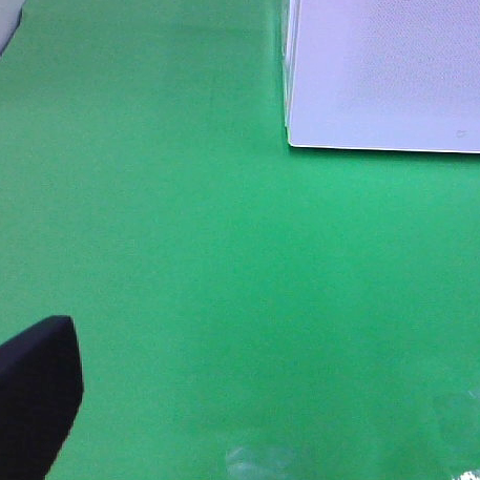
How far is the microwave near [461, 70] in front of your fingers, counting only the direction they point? The remaining forward travel before the fingers are even with the microwave near [461, 70] is 37.8 centimetres.
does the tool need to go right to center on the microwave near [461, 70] yes
